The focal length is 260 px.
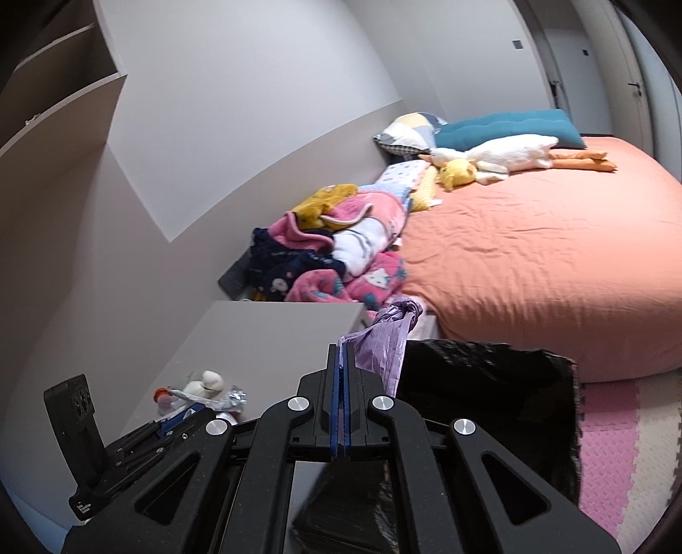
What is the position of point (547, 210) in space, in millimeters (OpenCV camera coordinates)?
(786, -292, 742)

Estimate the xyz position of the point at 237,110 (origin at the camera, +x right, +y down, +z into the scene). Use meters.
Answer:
(-0.379, -0.635, 0.728)

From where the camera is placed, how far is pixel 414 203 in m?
1.162

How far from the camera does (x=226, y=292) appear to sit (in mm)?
726

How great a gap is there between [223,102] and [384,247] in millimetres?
789

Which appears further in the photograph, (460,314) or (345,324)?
(460,314)

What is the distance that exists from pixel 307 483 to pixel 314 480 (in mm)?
14

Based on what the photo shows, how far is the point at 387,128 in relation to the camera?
1.609 metres

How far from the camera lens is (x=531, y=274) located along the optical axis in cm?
61.9

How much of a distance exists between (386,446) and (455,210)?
113.4 cm

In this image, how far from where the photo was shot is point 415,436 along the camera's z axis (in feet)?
0.207

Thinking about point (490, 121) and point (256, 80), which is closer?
point (256, 80)

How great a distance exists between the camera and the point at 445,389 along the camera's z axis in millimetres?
428

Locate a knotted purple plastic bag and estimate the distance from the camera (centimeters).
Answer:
[384,345], 15.5 centimeters

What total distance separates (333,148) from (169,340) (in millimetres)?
1112

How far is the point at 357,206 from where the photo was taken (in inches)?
34.31

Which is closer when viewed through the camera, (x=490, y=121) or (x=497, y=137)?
(x=497, y=137)

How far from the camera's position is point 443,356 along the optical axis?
1.269ft
